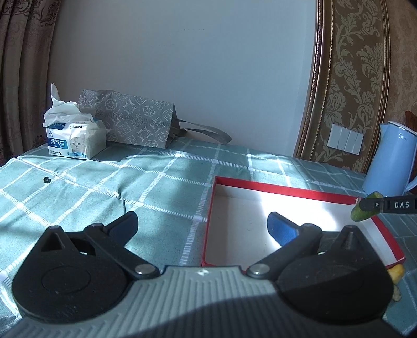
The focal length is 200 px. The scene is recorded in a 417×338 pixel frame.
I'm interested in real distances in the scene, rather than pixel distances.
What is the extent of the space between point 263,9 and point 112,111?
665 millimetres

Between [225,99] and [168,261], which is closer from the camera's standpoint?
[168,261]

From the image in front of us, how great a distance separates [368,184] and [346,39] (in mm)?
546

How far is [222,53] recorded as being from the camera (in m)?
0.637

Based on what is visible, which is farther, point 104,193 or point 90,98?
point 90,98

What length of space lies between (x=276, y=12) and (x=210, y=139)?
22.77 inches

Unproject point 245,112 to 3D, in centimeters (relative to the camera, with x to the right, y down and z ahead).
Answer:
(13.9, -21.4, 70.8)

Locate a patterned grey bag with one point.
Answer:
[135,122]

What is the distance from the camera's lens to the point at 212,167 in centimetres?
43.9

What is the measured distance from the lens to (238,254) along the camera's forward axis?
21.4 centimetres

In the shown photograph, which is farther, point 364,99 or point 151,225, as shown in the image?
point 364,99

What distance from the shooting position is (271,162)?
529 millimetres

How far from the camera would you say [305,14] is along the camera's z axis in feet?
1.691

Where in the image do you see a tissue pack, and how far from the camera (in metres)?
(75, 141), 0.345 metres

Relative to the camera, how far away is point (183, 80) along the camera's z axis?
2.280 ft

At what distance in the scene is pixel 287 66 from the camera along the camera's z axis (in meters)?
0.618

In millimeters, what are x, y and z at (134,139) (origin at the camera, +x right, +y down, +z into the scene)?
(-185, -73, 462)

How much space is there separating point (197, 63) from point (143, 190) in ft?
1.855

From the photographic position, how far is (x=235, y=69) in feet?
2.148
